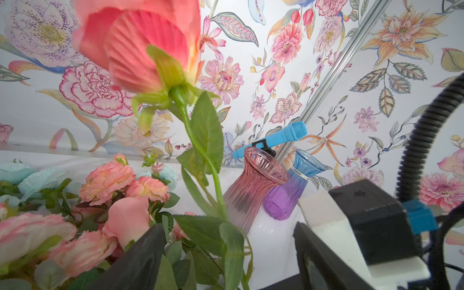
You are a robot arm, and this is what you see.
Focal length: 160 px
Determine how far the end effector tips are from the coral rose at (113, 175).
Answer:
9.2 in
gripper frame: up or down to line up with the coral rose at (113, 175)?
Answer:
down
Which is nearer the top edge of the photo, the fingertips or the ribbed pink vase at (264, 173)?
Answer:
the ribbed pink vase at (264, 173)
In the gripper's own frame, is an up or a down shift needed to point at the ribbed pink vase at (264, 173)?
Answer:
down
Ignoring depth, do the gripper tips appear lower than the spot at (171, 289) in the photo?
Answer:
no
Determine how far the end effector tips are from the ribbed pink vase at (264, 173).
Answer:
7.6 in
